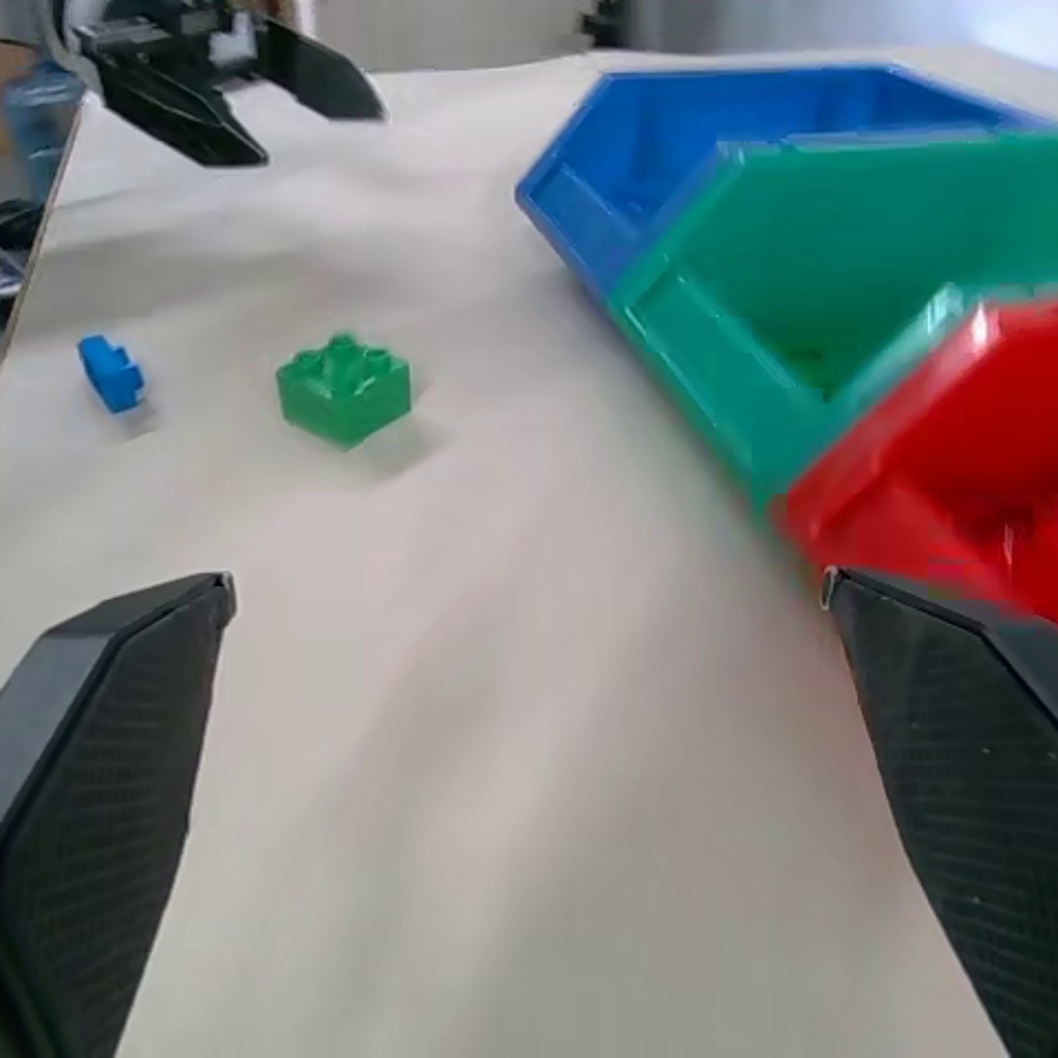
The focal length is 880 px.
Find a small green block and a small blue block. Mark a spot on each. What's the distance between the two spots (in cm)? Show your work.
Small green block: at (344, 386), depth ~ 28.2 cm
Small blue block: at (111, 369), depth ~ 29.4 cm
Gap in the image plane ~ 8.2 cm
Depth gap = 29.4 - 28.2 = 1.2 cm
Total distance = sqrt(gap in the image plane**2 + depth gap**2) = sqrt(8.2**2 + 1.2**2) = 8.3 cm
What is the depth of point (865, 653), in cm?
9.5
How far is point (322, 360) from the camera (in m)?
0.288
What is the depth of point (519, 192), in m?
0.392
